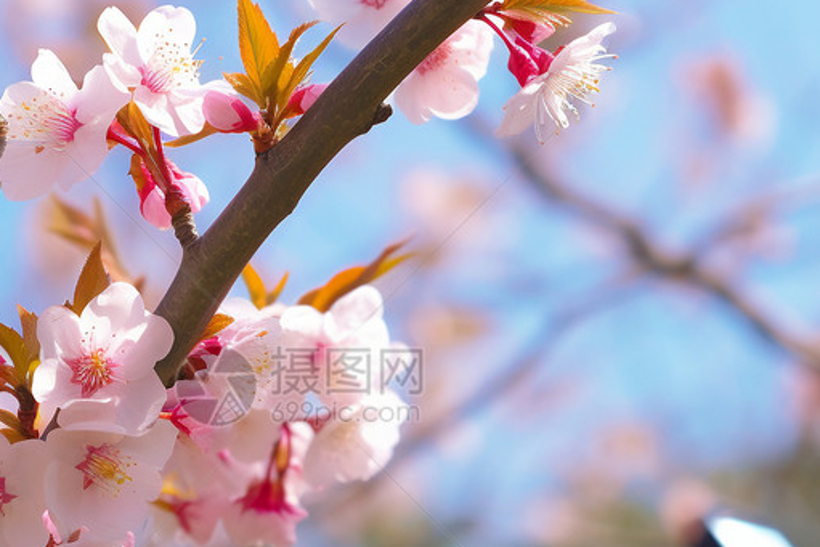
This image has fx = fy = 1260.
### Let's figure out how wide the pink cherry blossom at x=103, y=363 is. A rough figure will do. Don't use digits.
Thirty-four millimetres.

